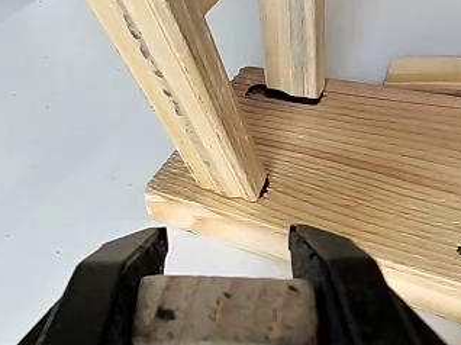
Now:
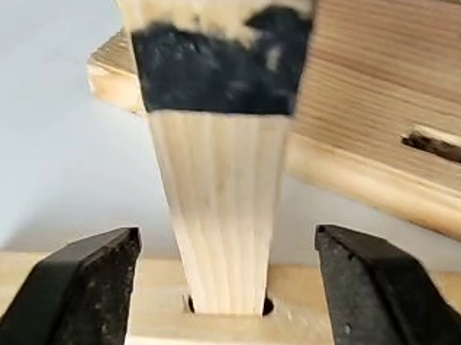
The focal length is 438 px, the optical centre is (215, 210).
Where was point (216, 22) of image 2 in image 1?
moved
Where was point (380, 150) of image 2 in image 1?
[439, 262]
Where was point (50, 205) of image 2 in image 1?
hidden
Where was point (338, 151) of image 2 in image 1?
[397, 265]
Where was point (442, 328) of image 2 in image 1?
on the gripper
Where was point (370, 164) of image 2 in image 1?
[431, 277]
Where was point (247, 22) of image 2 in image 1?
moved
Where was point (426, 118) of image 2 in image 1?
out of view
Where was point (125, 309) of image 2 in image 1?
on the gripper
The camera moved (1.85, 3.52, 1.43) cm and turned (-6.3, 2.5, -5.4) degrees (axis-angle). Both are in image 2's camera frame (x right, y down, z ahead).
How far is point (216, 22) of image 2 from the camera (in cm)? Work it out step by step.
Match in image 1: it moved, so can't triangulate
Depth ≈ 6.4 cm
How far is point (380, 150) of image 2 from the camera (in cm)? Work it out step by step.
Match in image 1: (439, 262)
Lens distortion: small
Corrected for the turn = (439, 262) rotated by (6.3, -2.5, 5.4) degrees = (410, 232)
Shift in y = 232 - 150 = 82 px
Pixels from centre = 232 - 210 = 22 px
Depth = (focal length × move down - pixels from centre × move ahead) / shift = (438 × 3.52 - 22 × 1.43) / 82 = (1541.76 - 31.46) / 82 = 1510.3 / 82 = 18.4 cm
